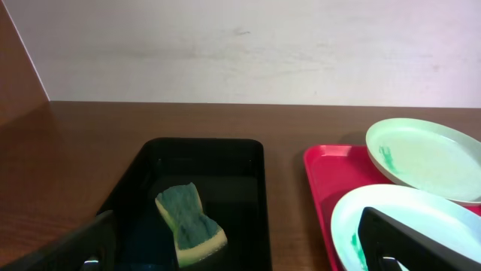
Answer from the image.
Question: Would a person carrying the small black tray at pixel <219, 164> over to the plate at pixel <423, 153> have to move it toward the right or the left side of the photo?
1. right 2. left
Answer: 1

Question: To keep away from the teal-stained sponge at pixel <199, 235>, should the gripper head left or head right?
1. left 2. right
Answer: 2

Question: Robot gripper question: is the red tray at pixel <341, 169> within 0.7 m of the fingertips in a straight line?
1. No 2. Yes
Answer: 2

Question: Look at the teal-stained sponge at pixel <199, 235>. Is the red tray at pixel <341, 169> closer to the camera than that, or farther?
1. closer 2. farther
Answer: 2

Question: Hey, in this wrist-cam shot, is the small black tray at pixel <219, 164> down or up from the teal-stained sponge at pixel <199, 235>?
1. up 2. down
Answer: 1

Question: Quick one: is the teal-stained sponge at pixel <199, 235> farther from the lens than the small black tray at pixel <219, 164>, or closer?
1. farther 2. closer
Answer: 2

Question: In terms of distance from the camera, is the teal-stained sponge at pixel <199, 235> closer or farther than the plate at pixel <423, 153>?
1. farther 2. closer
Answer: 2

